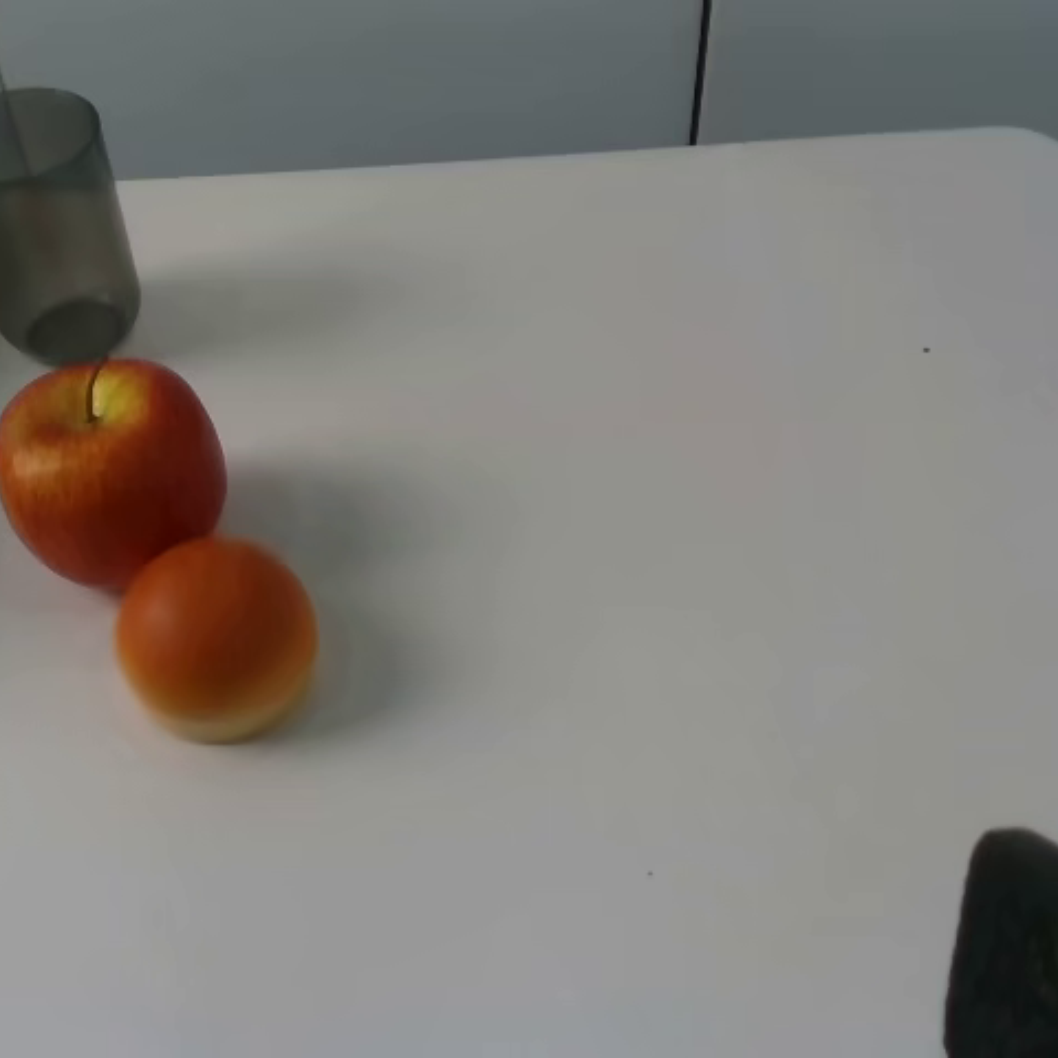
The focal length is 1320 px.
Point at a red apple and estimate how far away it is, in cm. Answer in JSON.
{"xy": [109, 468], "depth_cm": 43.4}
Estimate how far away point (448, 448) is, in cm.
51.9
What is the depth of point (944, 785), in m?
0.406
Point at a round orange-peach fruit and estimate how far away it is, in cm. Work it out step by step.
Location: (217, 640)
Edges: (163, 556), (274, 723)
Apparent size = √((274 - 163)² + (723 - 556)²) = 201 px
Physical size ≈ 6.5 cm
Distance from the camera = focal length · physical size / apparent size = 1320 · 6.5 / 201 = 42.7 cm
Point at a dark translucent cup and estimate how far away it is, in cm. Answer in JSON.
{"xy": [34, 221], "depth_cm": 51.9}
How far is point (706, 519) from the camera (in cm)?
48.4
